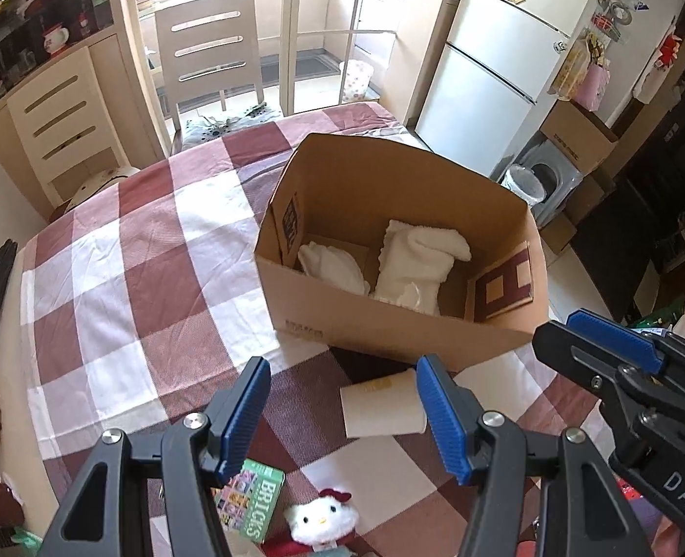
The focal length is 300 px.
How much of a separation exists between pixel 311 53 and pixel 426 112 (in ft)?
4.570

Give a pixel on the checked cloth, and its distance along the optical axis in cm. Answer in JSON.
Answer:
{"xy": [122, 269], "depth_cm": 34.0}

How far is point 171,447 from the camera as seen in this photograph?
6.1 cm

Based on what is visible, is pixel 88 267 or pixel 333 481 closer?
pixel 333 481

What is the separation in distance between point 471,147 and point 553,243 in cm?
73.8

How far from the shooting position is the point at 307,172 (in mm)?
277

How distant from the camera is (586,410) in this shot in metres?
0.328

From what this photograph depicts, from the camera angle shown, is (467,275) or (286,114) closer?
(467,275)

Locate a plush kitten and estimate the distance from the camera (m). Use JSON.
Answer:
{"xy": [321, 521], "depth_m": 0.213}

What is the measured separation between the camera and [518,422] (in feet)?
1.037

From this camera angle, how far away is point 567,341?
9.5 centimetres

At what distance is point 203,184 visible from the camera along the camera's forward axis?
0.417 metres

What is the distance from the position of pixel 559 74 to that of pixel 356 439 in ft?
4.844

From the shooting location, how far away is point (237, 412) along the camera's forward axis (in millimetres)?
81

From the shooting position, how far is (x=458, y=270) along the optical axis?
14.60 inches

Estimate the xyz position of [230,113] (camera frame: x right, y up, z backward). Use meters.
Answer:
(-0.424, 0.623, -0.956)

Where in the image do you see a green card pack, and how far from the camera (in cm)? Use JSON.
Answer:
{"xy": [255, 503], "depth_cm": 21.5}

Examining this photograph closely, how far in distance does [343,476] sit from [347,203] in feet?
1.000

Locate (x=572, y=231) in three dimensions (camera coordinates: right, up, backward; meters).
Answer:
(1.447, 0.303, -1.467)
